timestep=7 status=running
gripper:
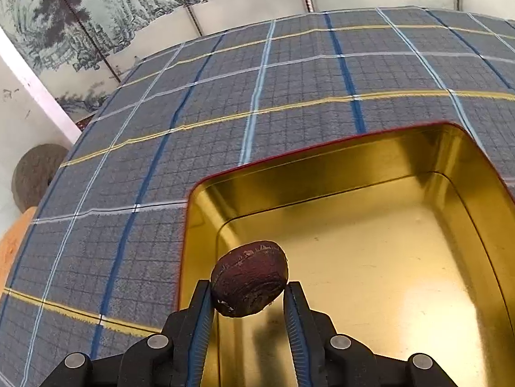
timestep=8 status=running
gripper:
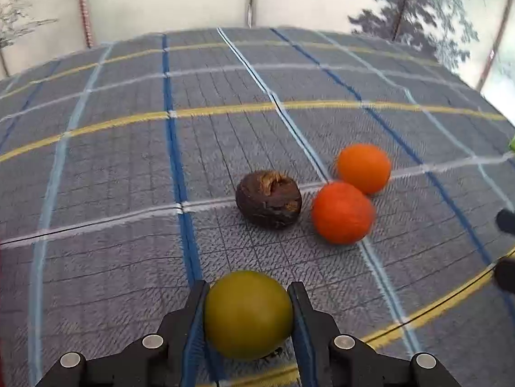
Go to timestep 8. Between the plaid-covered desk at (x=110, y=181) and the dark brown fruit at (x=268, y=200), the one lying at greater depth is the plaid-covered desk.
